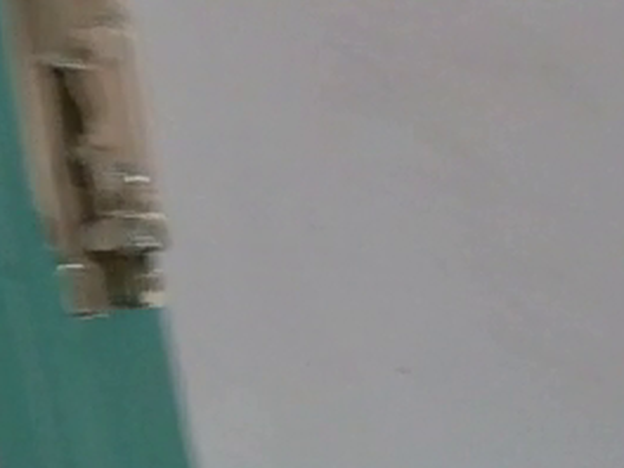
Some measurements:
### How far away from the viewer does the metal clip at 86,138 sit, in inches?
9.6 in

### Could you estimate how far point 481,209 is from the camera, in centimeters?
21.5 cm

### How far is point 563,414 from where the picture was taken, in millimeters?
217 mm

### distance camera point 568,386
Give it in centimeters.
21.5 cm

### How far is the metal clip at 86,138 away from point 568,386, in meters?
0.137 m

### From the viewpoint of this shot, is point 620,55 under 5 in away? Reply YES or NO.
NO

